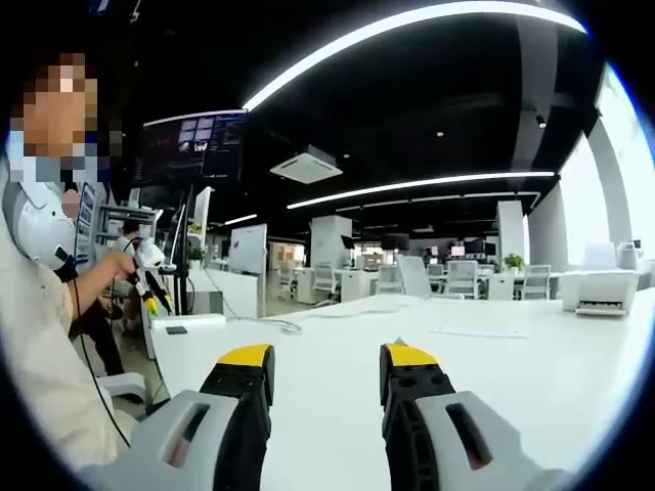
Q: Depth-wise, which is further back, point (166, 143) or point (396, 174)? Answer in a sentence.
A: Point (396, 174) is deeper.
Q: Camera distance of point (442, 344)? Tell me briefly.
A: 0.415 m, roughly.
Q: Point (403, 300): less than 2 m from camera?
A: Yep
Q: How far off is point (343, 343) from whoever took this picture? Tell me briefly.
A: Depth: 0.461 m.
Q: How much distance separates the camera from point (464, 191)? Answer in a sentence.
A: Point (464, 191) sits about 4.149 m away.
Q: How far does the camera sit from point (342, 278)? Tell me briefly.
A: Approximately 3.930 m.
